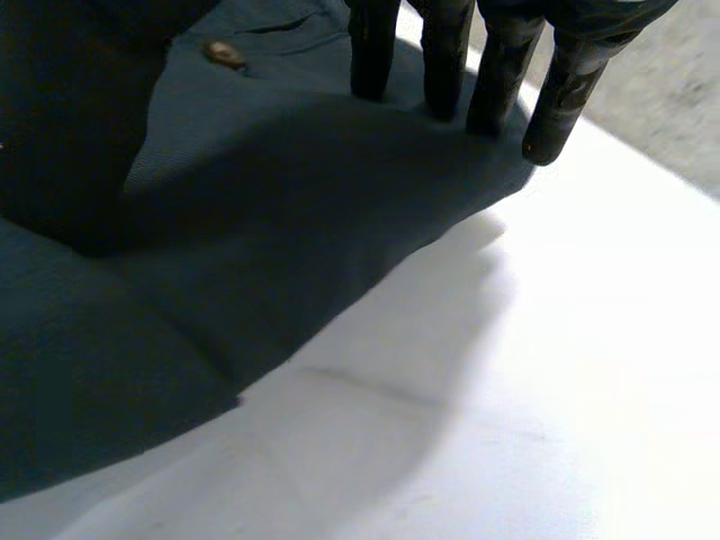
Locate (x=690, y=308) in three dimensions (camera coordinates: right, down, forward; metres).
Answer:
(0.182, 0.023, 0.239)

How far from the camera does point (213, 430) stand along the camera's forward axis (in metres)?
0.103

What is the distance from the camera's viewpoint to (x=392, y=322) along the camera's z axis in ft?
0.492

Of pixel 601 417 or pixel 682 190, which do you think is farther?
pixel 682 190

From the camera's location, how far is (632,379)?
0.173 metres

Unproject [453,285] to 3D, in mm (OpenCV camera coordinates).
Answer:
(39, 7, 177)

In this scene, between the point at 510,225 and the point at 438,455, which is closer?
the point at 438,455

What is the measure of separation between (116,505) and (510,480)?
0.097m

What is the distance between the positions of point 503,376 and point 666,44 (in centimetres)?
48.7

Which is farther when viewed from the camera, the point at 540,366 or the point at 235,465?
the point at 540,366

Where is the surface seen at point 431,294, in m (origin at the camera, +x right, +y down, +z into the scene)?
(0.028, 0.010, 0.168)

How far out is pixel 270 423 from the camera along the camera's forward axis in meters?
0.109

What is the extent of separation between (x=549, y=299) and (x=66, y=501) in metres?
0.181

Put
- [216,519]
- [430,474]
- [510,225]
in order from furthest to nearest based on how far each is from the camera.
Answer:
[510,225] → [430,474] → [216,519]

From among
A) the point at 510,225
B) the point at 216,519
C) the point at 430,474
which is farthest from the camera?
the point at 510,225

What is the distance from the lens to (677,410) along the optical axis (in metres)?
0.170

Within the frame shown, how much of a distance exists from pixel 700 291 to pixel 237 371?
27.8 centimetres

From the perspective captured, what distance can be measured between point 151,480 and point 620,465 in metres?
0.136

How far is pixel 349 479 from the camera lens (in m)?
0.106

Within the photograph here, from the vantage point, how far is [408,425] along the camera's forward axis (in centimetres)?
12.3

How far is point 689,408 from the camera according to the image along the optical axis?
0.568 ft

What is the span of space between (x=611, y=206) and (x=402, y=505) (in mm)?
289

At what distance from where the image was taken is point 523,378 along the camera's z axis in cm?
15.3
